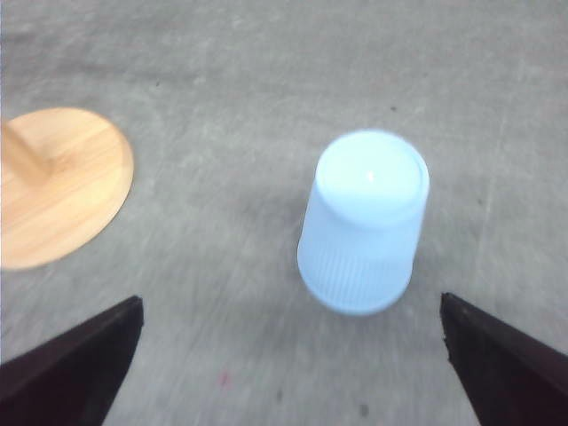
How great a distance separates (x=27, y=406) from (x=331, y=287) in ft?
0.66

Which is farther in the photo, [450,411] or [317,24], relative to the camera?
[317,24]

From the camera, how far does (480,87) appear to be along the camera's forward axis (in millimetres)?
371

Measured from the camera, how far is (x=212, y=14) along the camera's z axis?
1.434 ft

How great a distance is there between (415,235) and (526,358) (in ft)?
0.46

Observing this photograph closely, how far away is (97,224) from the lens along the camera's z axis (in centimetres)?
31.3

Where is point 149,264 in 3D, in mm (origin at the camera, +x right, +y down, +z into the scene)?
(-106, 40, 300)

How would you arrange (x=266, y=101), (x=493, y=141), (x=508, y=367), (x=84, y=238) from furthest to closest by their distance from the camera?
(x=266, y=101)
(x=493, y=141)
(x=84, y=238)
(x=508, y=367)

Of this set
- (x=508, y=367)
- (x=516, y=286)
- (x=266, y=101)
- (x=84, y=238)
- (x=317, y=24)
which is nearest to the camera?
(x=508, y=367)

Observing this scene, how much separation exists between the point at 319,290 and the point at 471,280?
0.11m

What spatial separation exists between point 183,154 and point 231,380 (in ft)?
0.62

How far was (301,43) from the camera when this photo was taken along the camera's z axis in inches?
16.11

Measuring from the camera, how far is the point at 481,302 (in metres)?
0.28

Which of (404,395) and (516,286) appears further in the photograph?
(516,286)

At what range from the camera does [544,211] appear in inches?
12.14

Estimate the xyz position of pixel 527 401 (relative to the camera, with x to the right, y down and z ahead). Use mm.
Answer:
(46, 37, 79)

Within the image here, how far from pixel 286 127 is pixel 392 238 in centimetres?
18.9

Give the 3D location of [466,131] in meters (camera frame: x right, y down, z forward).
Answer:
(0.151, -0.069, 0.348)

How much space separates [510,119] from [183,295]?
0.31 meters

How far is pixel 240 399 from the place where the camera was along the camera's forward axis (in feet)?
0.83

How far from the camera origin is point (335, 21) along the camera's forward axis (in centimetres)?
42.3

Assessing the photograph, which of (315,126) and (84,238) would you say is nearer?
(84,238)

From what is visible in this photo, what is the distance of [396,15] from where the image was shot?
1.391 feet
